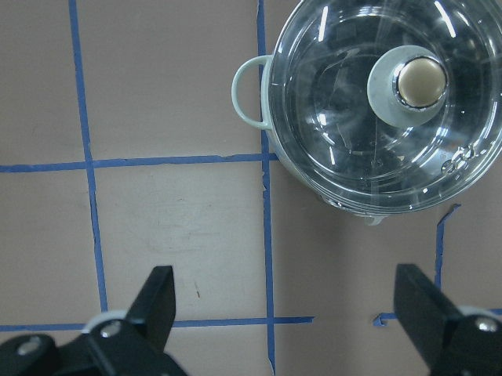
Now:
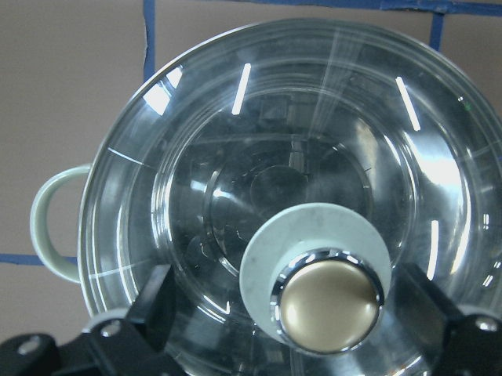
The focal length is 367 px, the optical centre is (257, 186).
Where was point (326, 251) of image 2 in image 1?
[418, 58]
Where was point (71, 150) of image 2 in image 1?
[211, 79]
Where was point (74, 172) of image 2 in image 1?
[255, 62]
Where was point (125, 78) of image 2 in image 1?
[246, 27]
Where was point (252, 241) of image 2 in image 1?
[374, 70]
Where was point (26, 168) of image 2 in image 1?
[180, 95]
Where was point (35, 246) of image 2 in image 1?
[235, 107]
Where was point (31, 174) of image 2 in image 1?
[184, 99]
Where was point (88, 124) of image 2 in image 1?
[221, 61]
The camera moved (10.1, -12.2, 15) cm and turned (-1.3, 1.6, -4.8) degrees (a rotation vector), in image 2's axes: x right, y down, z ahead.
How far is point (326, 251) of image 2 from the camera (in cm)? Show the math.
Same point in image 1: (418, 58)
Lens distortion: small
With the camera's turn undone = (418, 58) rotated by (1.3, -1.6, 4.8) degrees = (418, 64)
Disparity in y = 64 − 251 = -187 px
Pixels from centre = 64 − 186 = -122 px
Depth = (focal length × move down − pixels from centre × move ahead) / disparity = (367 × (-12.2) − (-122) × 15) / (-187) = (-4477.4 − (-1830)) / (-187) = -2647.4 / (-187) = 14.2 cm
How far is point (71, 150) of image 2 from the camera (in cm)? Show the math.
Same point in image 1: (211, 79)
Lens distortion: small
With the camera's turn undone = (211, 79) rotated by (1.3, -1.6, 4.8) degrees = (210, 66)
Disparity in x = 210 − 71 = 139 px
Pixels from centre = 210 − 257 = -47 px
Depth = (focal length × move right − pixels from centre × move ahead) / disparity = (367 × 10.1 − (-47) × 15) / 139 = (3706.7 − (-705)) / 139 = 4411.7 / 139 = 31.7 cm
